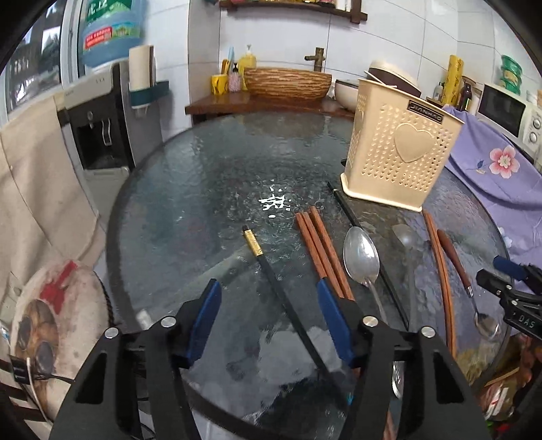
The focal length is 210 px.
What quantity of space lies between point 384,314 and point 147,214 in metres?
0.28

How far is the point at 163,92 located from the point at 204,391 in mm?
870

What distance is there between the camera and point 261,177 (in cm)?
28.7

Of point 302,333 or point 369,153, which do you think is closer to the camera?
point 302,333

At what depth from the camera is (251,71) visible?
638mm

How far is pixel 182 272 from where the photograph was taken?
0.17 meters

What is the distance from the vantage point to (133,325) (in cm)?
12.9

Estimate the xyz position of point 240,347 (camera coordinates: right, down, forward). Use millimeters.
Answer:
(-22, 86, 130)

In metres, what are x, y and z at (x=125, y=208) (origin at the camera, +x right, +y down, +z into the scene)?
(-0.193, -0.026, 0.228)

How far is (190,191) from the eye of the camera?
0.842 feet

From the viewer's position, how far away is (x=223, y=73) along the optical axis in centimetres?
87.4

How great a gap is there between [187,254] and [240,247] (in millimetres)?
52

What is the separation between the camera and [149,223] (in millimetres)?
211

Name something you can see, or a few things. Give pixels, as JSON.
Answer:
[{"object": "round glass table", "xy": [203, 162]}]

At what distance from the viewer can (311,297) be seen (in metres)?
0.16

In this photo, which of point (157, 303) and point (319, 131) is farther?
point (319, 131)

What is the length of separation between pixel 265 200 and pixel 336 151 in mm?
224

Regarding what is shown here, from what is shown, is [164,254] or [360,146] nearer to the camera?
[164,254]
